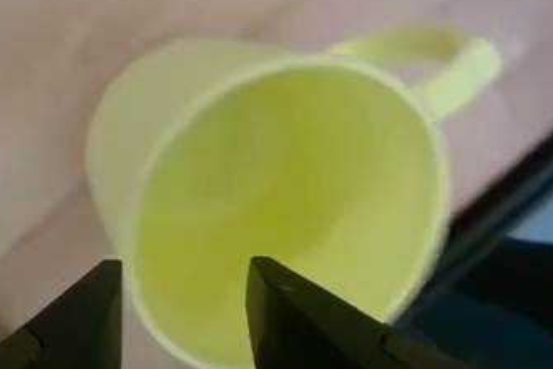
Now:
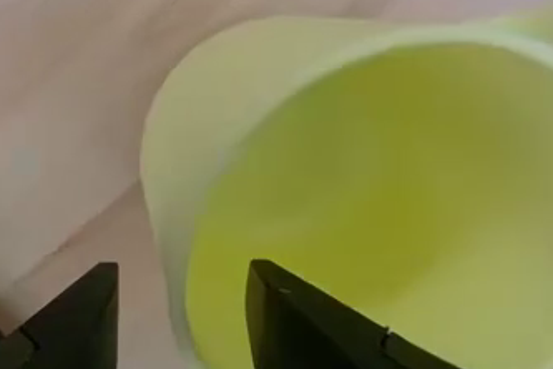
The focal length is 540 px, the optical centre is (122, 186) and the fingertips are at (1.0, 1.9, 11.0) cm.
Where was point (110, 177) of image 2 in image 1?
[58, 179]
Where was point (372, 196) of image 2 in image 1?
[277, 185]
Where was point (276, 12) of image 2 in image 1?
[190, 34]
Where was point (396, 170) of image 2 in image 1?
[293, 162]
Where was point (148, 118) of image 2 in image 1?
[88, 128]
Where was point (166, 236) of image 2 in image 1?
[116, 227]
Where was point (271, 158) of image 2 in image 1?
[194, 157]
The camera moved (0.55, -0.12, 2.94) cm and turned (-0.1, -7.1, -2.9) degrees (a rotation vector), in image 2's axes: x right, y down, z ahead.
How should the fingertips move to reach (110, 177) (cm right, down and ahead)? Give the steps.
In image 1: (58, 179)
Lens distortion: small
With the camera's turn undone = (58, 179) rotated by (0.1, 7.1, 2.9) degrees = (126, 177)
Disparity in x = 126 - 110 = 16 px
Pixels from centre = 126 - 122 = 4 px
Depth = (focal length * move right - pixels from centre * move ahead) / disparity = (540 * 0.55 - 4 * 2.94) / 16 = (297 - 11.76) / 16 = 285.24 / 16 = 17.8 cm
Right of the camera = (x - centre x) * depth / focal length = (110 - 122) * 17.8 / 540 = -0.4 cm
Down from the camera = (y - centre y) * depth / focal length = (177 - 186) * 17.8 / 540 = -0.3 cm
From the fingertips = (right, down, depth) - fingertips = (-0.4, -0.3, 17.8) - (1.0, 1.9, 11.0) = (-1.4, -2.2, 6.8) cm
Between the fingers? no
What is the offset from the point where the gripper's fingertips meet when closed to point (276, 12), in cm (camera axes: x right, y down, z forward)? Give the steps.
In image 1: (190, 34)
Lens distortion: small
With the camera's turn undone = (190, 34) rotated by (0.1, 7.1, 2.9) degrees = (267, 35)
Disparity in y = 35 - 12 = 23 px
Pixels from centre = 35 - 186 = -151 px
Depth = (focal length * move down - pixels from centre * move ahead) / disparity = (540 * (-0.12) - (-151) * 2.94) / 23 = (-64.8 - (-443.94)) / 23 = 379.14 / 23 = 16.5 cm
Right of the camera = (x - centre x) * depth / focal length = (276 - 122) * 16.5 / 540 = 4.7 cm
Down from the camera = (y - centre y) * depth / focal length = (12 - 186) * 16.5 / 540 = -5.3 cm
From the fingertips = (right, down, depth) - fingertips = (4.7, -5.3, 16.5) - (1.0, 1.9, 11.0) = (3.7, -7.2, 5.5) cm
Between the fingers? no
